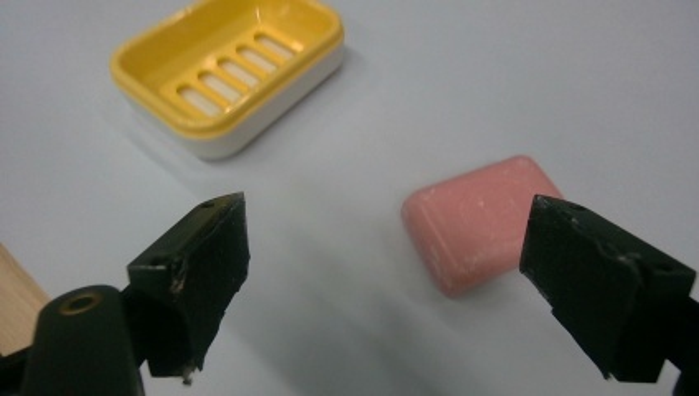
viewer distance to the surface at (460, 146) (centimetres):
23.1
pixel of the pink soap bar:
(477, 218)
the surface at (427, 172) depth (from camera) (centimetres):
22.0
camera depth of the yellow soap dish at (231, 70) (centimetres):
24.0
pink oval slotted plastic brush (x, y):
Not visible.
